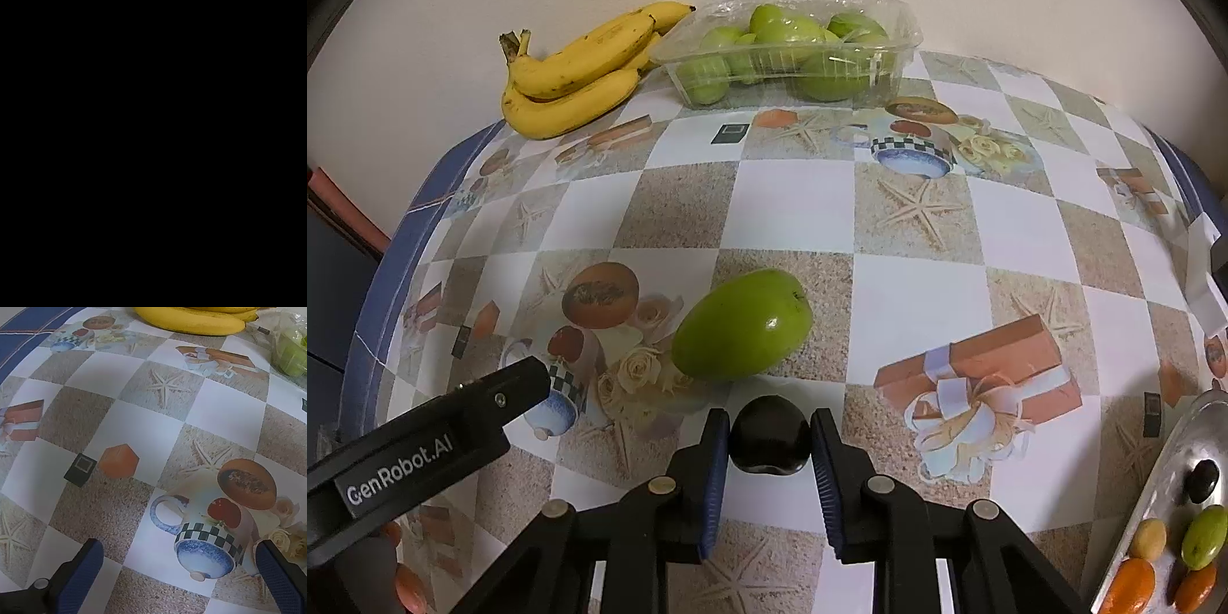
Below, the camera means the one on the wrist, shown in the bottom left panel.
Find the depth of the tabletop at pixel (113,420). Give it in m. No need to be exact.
0.18 metres.
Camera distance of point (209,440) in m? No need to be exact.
0.17 metres.
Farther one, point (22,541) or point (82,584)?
Point (22,541).
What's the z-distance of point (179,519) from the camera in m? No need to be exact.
0.14 metres.
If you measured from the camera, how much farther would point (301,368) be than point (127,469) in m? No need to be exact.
0.03 metres.
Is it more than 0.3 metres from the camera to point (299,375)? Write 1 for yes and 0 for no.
0
